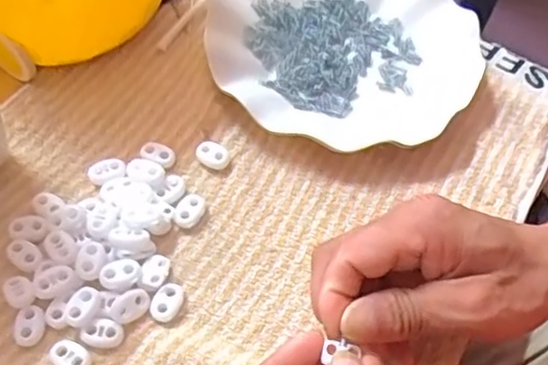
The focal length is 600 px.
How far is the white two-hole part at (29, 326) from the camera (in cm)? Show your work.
Opposite edges: (29, 305), (29, 346)
Real size ≈ 2.2 cm
Size in the image = 346 − 305 = 41 px
Distance = focal length × real size ÷ size in the image = 600 × 2.2 ÷ 41 = 32.2 cm
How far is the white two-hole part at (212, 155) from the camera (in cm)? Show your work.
Opposite edges: (195, 155), (230, 155)
Real size ≈ 2.2 cm
Size in the image = 230 − 195 = 35 px
Distance = focal length × real size ÷ size in the image = 600 × 2.2 ÷ 35 = 37.7 cm
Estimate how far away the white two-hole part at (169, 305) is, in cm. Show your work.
Opposite edges: (176, 284), (157, 321)
Real size ≈ 2.3 cm
Size in the image = √((176 − 157)² + (321 − 284)²) = 42 px
Distance = focal length × real size ÷ size in the image = 600 × 2.3 ÷ 42 = 32.9 cm
